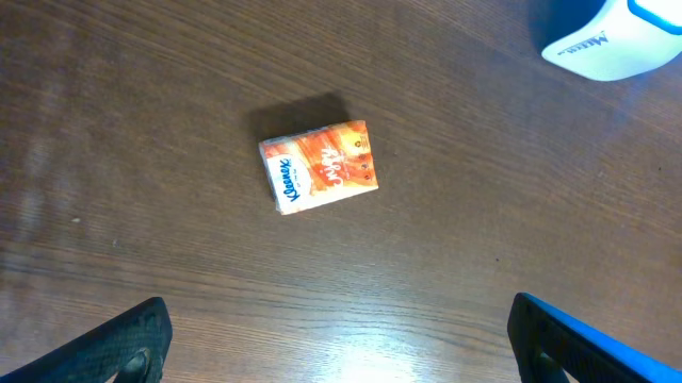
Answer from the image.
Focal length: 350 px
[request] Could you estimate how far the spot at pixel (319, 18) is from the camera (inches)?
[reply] 10.0 inches
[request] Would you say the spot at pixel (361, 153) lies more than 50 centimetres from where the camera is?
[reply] No
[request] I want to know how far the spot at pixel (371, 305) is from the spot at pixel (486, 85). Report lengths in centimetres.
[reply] 21.6 centimetres
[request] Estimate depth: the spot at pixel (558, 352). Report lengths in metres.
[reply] 0.075 metres
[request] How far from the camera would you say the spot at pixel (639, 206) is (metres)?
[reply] 0.371 metres
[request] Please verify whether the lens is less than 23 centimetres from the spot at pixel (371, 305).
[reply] No
